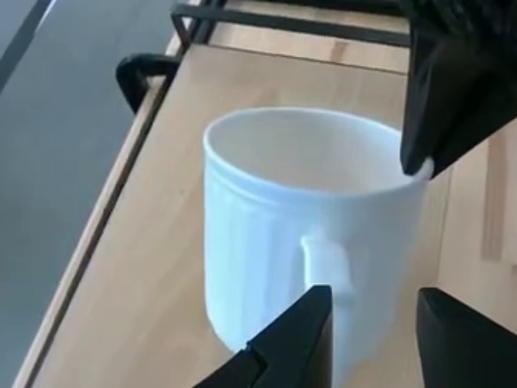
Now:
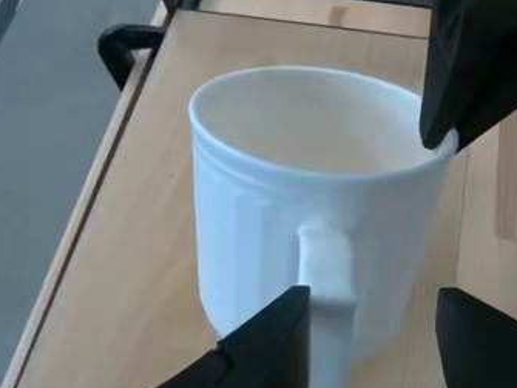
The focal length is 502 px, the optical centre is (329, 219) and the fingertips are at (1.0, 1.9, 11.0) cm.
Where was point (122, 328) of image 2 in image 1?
[132, 331]
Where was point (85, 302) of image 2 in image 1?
[99, 307]
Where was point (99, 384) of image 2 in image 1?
[107, 384]
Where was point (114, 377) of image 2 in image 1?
[122, 378]
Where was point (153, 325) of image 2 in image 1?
[161, 328]
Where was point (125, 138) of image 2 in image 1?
[140, 159]
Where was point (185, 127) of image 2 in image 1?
[198, 151]
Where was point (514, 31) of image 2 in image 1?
[475, 81]
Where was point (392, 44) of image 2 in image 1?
[384, 79]
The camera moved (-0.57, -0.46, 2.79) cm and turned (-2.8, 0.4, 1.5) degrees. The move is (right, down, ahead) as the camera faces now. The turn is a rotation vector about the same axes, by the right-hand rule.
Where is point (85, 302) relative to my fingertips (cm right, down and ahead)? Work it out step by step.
Match in image 1: (99, 307)
Lens distortion: small
With the camera's turn undone = (99, 307) rotated by (2.8, -0.4, -1.5) degrees = (99, 288)
Shift in x = 99 − 85 = 14 px
Pixels from centre = 99 − 329 = -230 px
Depth = (focal length × move right − pixels from centre × move ahead) / shift = (502 × (-0.57) − (-230) × 2.79) / 14 = (-286.14 − (-641.7)) / 14 = 355.56 / 14 = 25.4 cm
Right of the camera ≈ -12.5 cm
Down from the camera ≈ 4.2 cm
From the fingertips = (right, down, depth) − fingertips = (-12.5, 4.2, 25.4) − (1.0, 1.9, 11.0) = (-13.5, 2.3, 14.4) cm
If I closed now, would that point be between the fingertips? no
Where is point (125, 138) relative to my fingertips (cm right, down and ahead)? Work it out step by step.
Match in image 1: (140, 159)
Lens distortion: small
With the camera's turn undone = (140, 159) rotated by (2.8, -0.4, -1.5) degrees = (133, 139)
Shift in x = 133 − 125 = 8 px, too small to triangulate
Depth ≈ 29.4 cm
Right of the camera = (x − centre x) × depth / focal length = (125 − 329) × 29.4 / 502 = -11.9 cm
Down from the camera = (y − centre y) × depth / focal length = (138 − 219) × 29.4 / 502 = -4.7 cm
From the fingertips = (right, down, depth) − fingertips = (-11.9, -4.7, 29.4) − (1.0, 1.9, 11.0) = (-12.9, -6.6, 18.4) cm
If I closed now, would that point be between the fingertips? no
